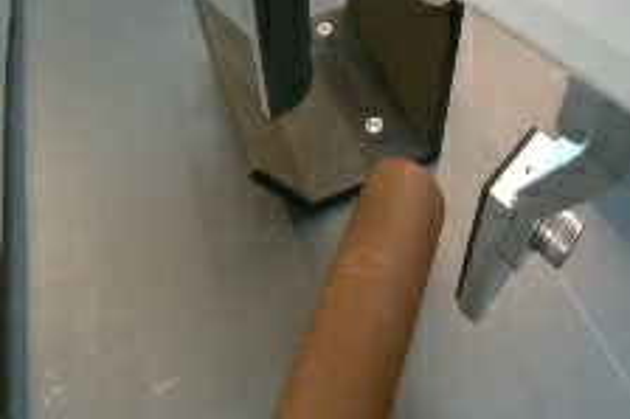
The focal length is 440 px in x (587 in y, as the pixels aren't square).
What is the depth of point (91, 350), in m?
0.198
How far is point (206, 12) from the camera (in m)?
0.249
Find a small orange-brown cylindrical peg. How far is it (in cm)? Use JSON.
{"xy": [330, 414], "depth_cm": 14.5}
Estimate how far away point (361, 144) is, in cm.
24.5
